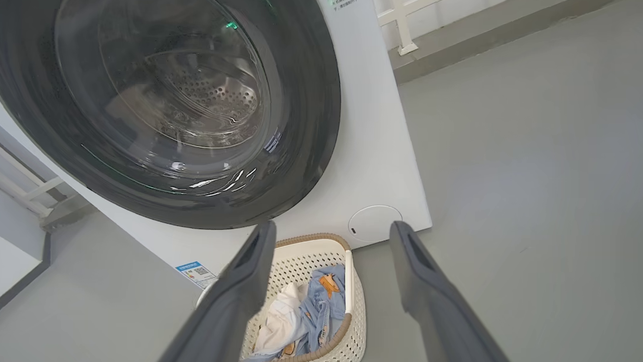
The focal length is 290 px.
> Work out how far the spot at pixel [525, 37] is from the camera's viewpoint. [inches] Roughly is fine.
40 inches
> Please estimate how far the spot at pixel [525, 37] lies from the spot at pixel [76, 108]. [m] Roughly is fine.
1.29 metres
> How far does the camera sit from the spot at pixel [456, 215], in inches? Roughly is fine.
24 inches
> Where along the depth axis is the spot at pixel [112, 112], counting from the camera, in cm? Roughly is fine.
45 centimetres
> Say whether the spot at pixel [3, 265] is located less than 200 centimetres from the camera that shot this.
yes
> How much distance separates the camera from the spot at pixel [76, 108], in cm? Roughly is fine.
42 centimetres
